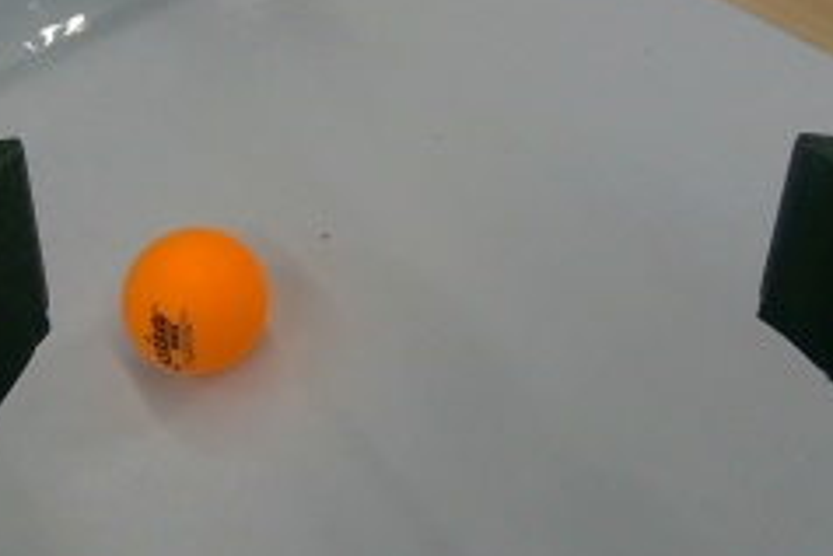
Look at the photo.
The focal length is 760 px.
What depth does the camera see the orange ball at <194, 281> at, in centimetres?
20
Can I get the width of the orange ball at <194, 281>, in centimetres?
4
